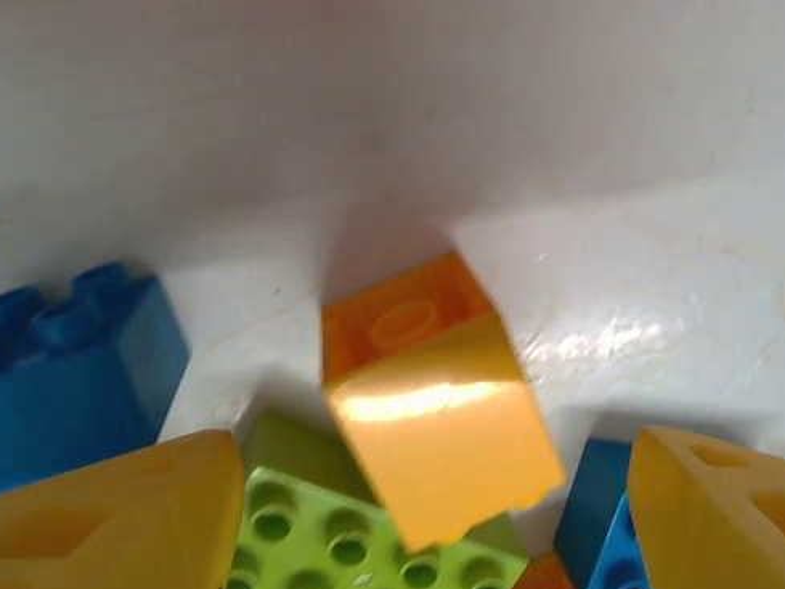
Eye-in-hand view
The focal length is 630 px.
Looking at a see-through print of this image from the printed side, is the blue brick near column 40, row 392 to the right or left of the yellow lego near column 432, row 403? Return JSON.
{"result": "left"}

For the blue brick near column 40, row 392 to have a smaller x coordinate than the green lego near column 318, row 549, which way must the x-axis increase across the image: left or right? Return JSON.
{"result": "right"}

